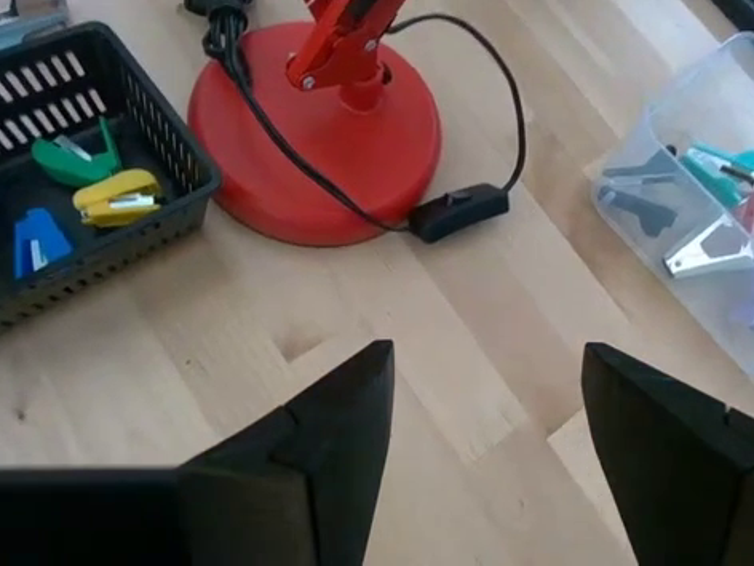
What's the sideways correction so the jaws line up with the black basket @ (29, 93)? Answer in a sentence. The arm's lateral step to align the jaws with the black basket is 8.6 inches to the left.
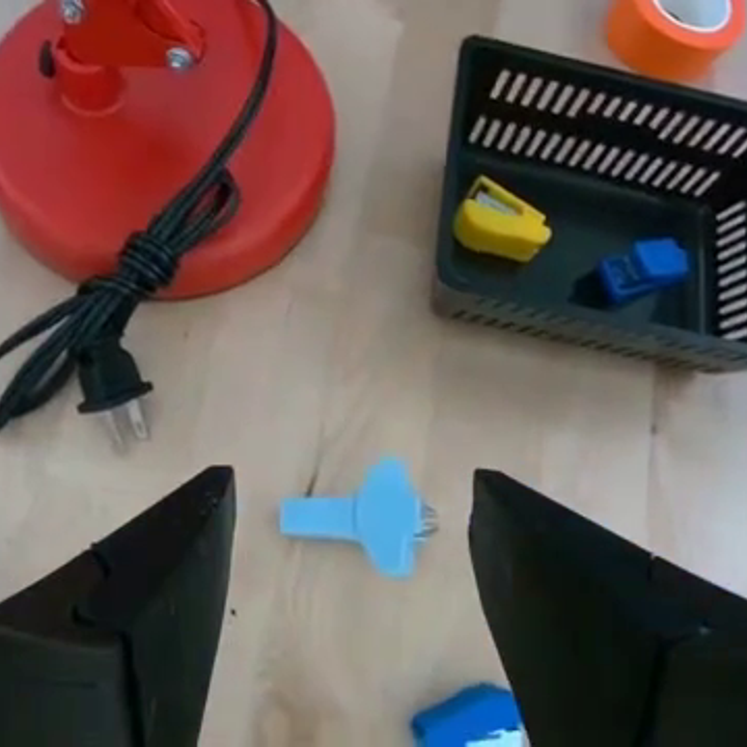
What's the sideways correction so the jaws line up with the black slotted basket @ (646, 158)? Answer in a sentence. The arm's lateral step to align the jaws with the black slotted basket is 5.9 inches to the right.
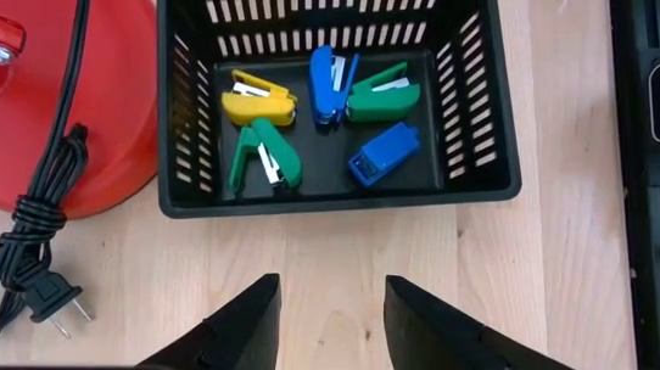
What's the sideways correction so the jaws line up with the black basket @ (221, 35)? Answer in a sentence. The arm's lateral step to align the jaws with the black basket @ (221, 35) is 2.0 inches to the left.
